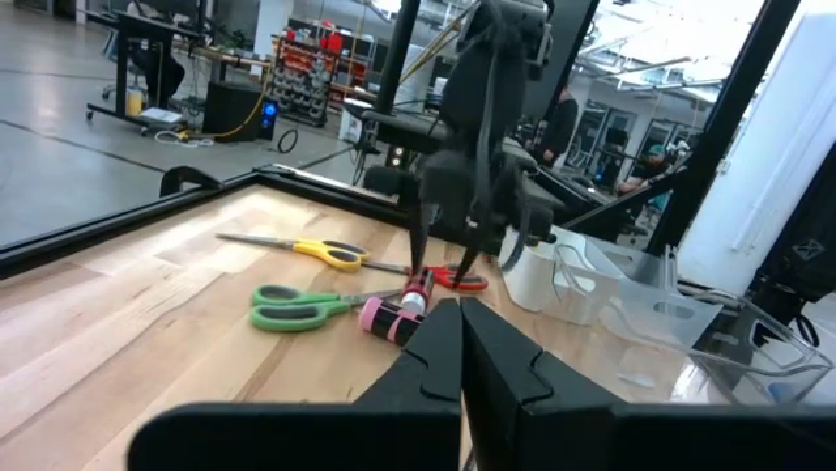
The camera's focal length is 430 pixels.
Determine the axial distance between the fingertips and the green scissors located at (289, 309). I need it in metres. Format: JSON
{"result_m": 0.257}
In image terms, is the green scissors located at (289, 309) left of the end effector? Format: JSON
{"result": true}
